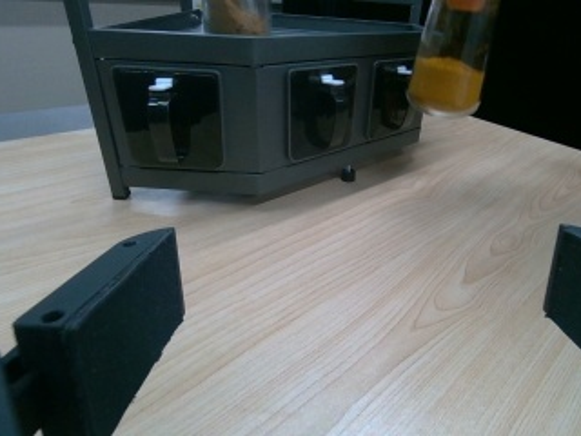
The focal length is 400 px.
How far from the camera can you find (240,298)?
26.8cm

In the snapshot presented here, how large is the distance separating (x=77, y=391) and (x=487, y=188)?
0.450 meters

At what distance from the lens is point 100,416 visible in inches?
2.69

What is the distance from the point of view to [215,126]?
325mm

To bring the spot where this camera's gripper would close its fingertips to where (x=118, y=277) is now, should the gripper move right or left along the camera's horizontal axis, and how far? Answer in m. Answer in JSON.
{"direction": "left", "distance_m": 0.050}

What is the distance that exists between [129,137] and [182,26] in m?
0.181

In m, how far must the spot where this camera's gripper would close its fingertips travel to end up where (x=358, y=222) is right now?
0.247

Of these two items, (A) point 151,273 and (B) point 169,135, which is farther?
(B) point 169,135

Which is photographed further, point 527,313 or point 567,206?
point 567,206

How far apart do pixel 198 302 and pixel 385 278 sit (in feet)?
0.438

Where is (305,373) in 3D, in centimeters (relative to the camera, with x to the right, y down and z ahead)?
(0.9, 8.5, 21.5)

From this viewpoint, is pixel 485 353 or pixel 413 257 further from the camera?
pixel 413 257

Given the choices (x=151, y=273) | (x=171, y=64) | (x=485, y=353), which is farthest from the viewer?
(x=171, y=64)

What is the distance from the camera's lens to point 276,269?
29.5cm

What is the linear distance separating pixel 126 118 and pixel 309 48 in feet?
0.528

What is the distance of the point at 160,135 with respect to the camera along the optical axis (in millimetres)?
306

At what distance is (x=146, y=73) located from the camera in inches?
12.21

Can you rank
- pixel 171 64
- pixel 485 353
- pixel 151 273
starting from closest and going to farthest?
1. pixel 151 273
2. pixel 485 353
3. pixel 171 64

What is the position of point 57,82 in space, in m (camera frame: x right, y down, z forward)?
(-0.828, -0.483, 1.471)

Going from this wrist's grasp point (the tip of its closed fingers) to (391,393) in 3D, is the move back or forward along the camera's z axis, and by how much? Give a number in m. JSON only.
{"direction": "forward", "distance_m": 0.091}

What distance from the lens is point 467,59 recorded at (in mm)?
323

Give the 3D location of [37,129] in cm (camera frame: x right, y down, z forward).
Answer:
(-90.5, -31.6, 148.6)

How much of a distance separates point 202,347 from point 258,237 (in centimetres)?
11.9

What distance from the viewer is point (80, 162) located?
45.5 cm

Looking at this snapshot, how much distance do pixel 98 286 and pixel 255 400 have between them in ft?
0.503

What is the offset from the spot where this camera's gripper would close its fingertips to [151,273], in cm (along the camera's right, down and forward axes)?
(-4.7, 0.4, -2.9)

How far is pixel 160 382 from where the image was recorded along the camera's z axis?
21.3 cm
